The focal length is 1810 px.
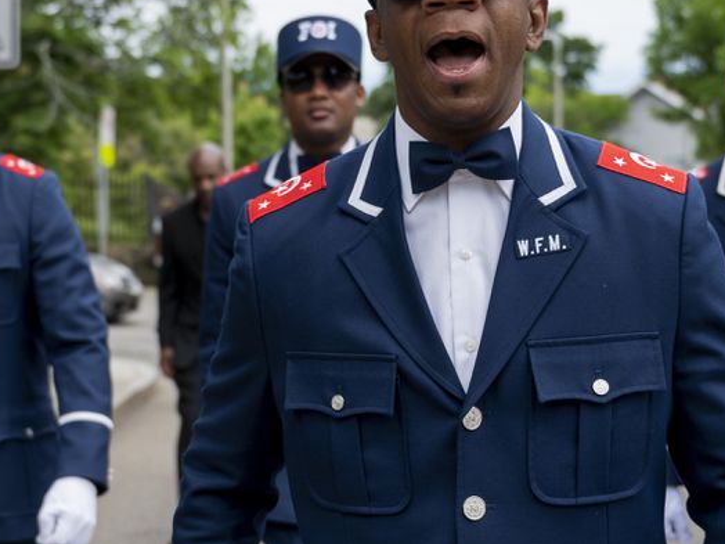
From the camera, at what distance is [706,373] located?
8.55 feet

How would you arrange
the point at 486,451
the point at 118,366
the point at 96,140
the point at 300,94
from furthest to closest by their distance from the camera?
1. the point at 96,140
2. the point at 118,366
3. the point at 300,94
4. the point at 486,451

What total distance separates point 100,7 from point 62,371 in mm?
26241

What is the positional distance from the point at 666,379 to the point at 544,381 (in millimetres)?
198

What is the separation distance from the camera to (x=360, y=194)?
2.70 metres

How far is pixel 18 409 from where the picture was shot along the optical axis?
4.87 meters

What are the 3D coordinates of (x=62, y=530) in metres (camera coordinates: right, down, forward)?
(-0.76, 0.66, 4.56)

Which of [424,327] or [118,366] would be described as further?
[118,366]

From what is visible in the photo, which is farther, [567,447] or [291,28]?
[291,28]

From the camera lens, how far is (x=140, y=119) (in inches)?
1255

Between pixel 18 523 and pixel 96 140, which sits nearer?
pixel 18 523

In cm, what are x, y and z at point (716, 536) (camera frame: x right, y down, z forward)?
(51, 38, 261)

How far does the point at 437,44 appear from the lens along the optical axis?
255 cm

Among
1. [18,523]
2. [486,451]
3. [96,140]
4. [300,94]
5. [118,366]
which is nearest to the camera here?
[486,451]

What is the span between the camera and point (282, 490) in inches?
189

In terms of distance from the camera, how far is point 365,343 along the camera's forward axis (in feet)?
8.51

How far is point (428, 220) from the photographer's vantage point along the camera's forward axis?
2.67 metres

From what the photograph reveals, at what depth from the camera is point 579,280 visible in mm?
2584

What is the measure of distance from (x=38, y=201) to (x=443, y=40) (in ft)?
8.51

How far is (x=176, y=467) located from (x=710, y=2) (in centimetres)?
2953

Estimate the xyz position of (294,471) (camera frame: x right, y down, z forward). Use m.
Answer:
(-0.10, 0.30, 2.70)

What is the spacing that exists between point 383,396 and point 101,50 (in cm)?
2866

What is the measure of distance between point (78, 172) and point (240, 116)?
33507mm
